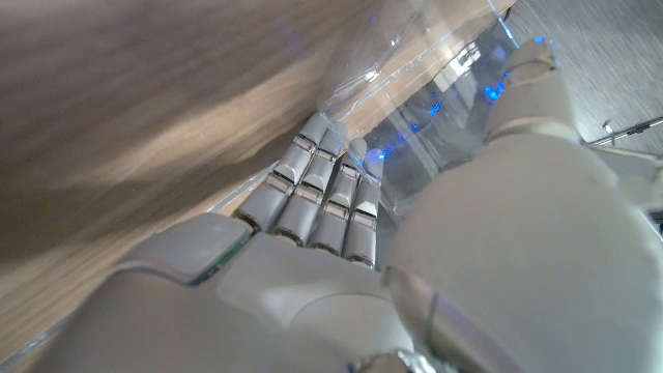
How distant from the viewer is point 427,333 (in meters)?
0.054

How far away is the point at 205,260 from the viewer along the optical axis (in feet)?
0.199

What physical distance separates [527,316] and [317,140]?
0.092m

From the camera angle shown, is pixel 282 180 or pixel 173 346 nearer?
pixel 173 346

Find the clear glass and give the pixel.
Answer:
(435, 93)

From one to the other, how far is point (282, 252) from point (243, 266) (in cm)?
1.1

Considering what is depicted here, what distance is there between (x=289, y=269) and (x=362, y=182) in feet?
0.208

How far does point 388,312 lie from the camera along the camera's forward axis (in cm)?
6.2

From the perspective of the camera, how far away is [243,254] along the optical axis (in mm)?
65

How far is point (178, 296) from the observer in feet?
0.177

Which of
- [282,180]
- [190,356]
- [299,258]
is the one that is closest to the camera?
[190,356]

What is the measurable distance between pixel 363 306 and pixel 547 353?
1.53 inches

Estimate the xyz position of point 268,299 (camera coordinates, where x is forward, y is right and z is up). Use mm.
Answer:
(58, -15, -25)

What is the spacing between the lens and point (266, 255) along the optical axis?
6.7 centimetres

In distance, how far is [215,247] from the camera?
2.53 inches

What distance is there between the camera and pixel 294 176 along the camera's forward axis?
10.0cm

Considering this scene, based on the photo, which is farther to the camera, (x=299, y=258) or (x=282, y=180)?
(x=282, y=180)

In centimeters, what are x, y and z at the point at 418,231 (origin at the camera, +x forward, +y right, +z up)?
(6.3, 2.5, -1.0)
